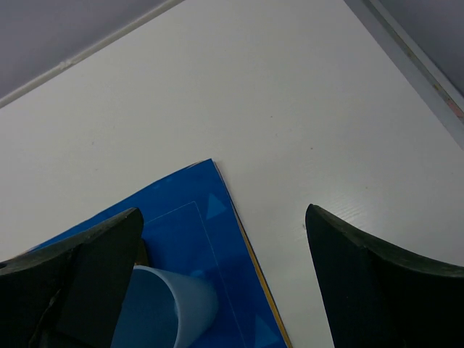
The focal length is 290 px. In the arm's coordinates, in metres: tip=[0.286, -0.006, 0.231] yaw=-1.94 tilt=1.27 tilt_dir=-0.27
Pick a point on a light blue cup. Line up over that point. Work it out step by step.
Light blue cup: at (183, 318)
Where the gripper would land: (284, 256)
Offset right in the image: about -0.062 m
Offset up in the image: about -0.057 m
Image right, in the arm's axes = (cos(yaw), sin(yaw)) = (cos(-1.94), sin(-1.94)) = (-0.361, -0.933)
Image up, in the arm's axes = (-sin(yaw), cos(yaw)) = (0.933, -0.361)
Move = offset right * image right + offset up * image up = -0.062 * (-0.361, -0.933) + (-0.057) * (0.933, -0.361) = (-0.031, 0.078) m
Target = tip + move = (0.286, -0.006) + (-0.031, 0.078) = (0.255, 0.072) m
Length of the move = sqrt((-0.031)^2 + 0.078^2) = 0.084 m
Lined up before moving (within 0.02 m)? 0.084 >= 0.02, so no
